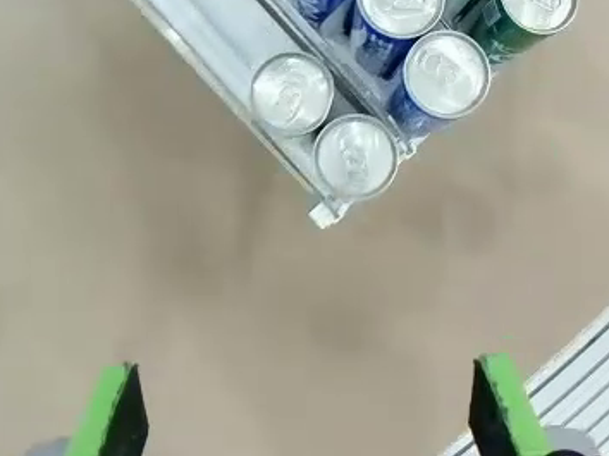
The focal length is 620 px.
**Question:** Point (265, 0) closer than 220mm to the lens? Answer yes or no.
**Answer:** No

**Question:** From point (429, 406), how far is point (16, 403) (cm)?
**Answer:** 37.3cm

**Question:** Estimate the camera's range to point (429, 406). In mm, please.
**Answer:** 512mm

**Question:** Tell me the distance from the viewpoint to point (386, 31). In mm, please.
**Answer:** 344mm

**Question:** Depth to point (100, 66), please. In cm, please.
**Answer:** 48.8cm

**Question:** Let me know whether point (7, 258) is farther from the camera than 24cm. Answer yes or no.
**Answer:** Yes

